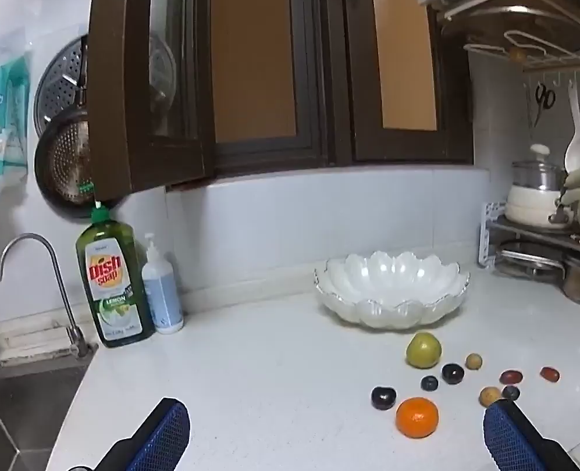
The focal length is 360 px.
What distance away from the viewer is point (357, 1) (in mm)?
718

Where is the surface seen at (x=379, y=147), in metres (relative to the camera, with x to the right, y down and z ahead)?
(0.200, -0.209, 0.803)

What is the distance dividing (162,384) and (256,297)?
307 mm

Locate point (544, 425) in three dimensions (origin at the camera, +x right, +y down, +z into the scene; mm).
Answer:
(271, 195, 271)

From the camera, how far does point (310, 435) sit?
1.079 feet

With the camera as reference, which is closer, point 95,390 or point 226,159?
point 95,390

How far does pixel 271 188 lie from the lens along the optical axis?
0.71 meters

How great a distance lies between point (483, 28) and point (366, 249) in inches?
21.56

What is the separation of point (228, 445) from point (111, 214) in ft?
1.64

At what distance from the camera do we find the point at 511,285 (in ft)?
2.19

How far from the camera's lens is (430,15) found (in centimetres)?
77.3

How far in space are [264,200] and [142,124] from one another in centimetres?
33.2

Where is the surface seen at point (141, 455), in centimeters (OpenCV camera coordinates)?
(-4.1, 5.4, 7.4)

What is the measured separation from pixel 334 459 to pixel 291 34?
87.6 cm

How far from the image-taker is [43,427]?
385 mm

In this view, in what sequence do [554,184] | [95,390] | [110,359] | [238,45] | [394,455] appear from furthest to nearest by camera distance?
[238,45]
[554,184]
[110,359]
[95,390]
[394,455]

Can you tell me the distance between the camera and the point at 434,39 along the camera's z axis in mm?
786

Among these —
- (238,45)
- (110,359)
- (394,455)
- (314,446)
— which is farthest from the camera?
(238,45)

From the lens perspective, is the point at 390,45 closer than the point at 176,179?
No

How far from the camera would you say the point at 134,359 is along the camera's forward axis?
1.742 feet

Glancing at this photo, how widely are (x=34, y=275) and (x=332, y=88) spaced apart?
76.1 cm

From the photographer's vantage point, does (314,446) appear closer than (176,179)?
Yes

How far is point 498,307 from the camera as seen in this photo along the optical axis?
0.58 metres
